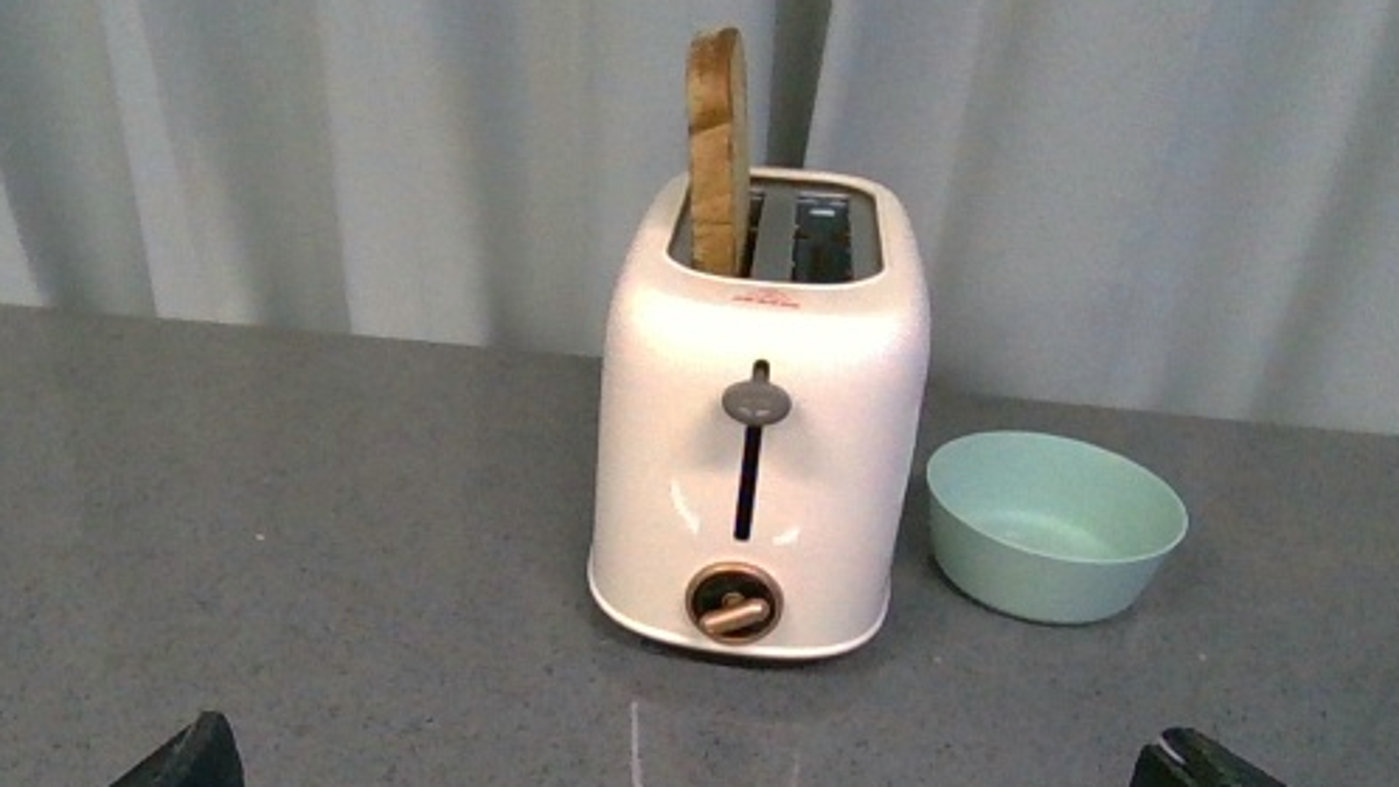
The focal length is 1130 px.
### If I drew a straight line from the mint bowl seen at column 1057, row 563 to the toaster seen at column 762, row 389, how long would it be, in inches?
Roughly 7.5 in

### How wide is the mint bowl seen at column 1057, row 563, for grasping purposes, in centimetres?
Roughly 11.1 cm

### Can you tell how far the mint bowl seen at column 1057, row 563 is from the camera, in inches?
Roughly 19.4 in

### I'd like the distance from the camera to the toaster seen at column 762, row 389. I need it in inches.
Roughly 15.3 in

